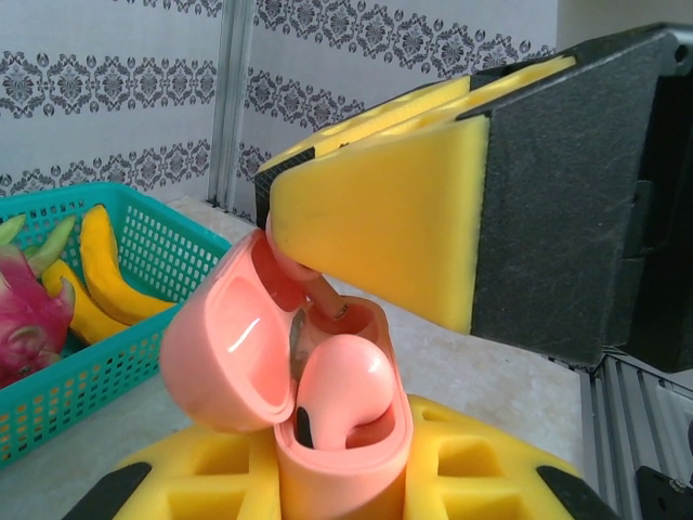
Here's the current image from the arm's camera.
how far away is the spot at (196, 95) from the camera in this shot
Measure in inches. 27.8 inches
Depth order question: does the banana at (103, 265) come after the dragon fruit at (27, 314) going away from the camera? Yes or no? Yes
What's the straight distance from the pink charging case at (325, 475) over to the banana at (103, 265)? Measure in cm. 45.1 centimetres
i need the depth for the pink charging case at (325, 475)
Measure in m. 0.056 metres
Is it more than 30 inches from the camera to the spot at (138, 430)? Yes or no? No
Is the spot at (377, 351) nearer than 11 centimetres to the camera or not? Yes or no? Yes
